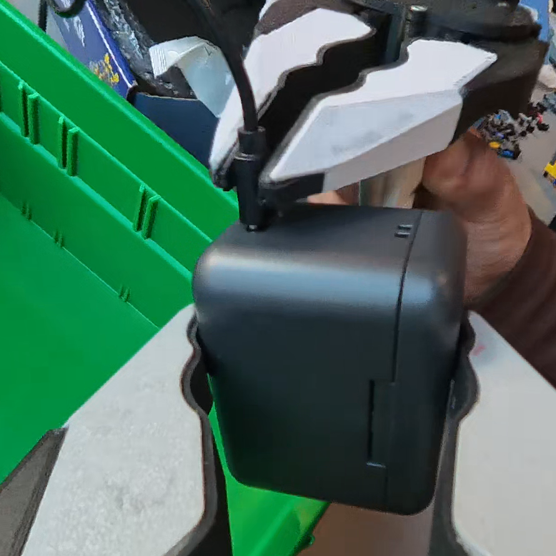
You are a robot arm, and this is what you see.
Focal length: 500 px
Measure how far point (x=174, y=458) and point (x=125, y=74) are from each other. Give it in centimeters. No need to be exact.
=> 27 centimeters
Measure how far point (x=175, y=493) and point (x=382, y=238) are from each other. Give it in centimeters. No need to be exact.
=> 7 centimeters
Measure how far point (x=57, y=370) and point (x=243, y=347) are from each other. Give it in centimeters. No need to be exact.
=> 17 centimeters
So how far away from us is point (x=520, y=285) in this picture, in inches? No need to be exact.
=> 11 inches
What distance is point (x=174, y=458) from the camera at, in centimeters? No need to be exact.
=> 8 centimeters
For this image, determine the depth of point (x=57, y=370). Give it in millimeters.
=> 253 millimeters
